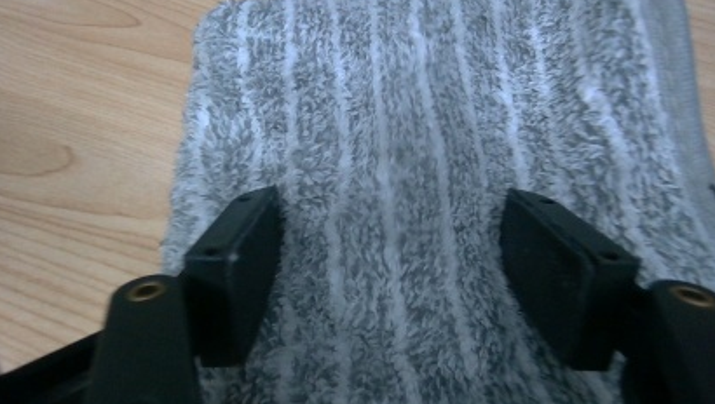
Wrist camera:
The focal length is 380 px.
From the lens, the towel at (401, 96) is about 11.0 cm away.
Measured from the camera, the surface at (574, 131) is 10.5 cm away.
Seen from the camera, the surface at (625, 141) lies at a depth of 10.0 cm.
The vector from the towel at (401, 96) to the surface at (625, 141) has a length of 6.0 cm.
